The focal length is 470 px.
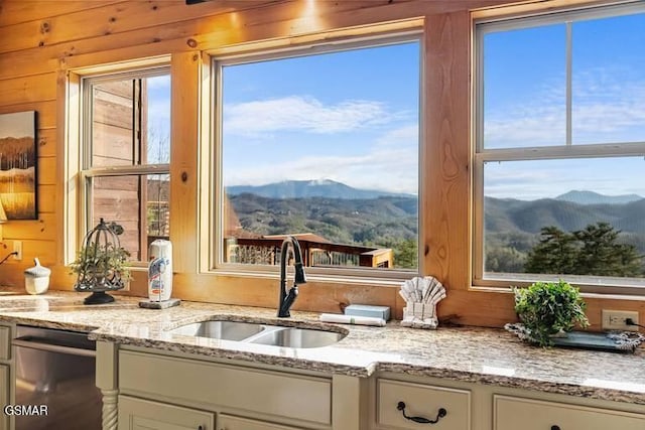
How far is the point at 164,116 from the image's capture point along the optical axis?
273cm

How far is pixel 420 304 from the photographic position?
1.98 metres

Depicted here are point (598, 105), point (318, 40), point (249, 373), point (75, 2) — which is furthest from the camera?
point (75, 2)

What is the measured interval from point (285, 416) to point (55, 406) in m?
1.24

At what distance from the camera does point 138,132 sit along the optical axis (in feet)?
9.24

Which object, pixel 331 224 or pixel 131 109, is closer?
pixel 331 224

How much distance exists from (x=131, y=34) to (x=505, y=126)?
211 cm

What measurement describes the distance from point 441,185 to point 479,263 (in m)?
0.38

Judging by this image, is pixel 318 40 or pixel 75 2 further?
pixel 75 2

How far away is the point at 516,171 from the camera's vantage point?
2.02 metres

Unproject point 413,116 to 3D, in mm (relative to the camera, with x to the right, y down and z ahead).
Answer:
(429, -464, 2199)

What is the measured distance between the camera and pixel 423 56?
6.91 feet

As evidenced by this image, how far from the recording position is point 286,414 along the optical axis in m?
1.54

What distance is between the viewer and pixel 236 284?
2406mm

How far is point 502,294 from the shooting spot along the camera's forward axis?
75.6 inches

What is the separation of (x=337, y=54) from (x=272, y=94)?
40cm

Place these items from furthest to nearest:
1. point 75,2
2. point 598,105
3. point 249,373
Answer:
point 75,2 > point 598,105 > point 249,373

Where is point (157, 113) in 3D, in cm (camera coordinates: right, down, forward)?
(-97, -60, 275)

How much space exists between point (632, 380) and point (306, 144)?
66.2 inches

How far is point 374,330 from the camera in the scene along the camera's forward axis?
1.88m

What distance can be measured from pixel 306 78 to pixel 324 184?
566mm

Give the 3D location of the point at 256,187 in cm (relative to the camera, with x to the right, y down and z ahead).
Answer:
(-36, -15, 253)
